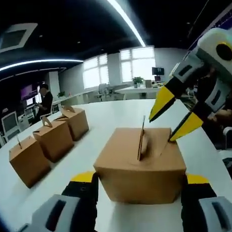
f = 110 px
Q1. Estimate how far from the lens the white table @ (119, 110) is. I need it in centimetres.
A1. 64.8

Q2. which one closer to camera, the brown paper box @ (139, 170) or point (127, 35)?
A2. brown paper box @ (139, 170)

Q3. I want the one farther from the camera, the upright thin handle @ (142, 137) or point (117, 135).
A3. point (117, 135)

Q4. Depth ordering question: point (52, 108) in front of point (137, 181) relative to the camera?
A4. No.

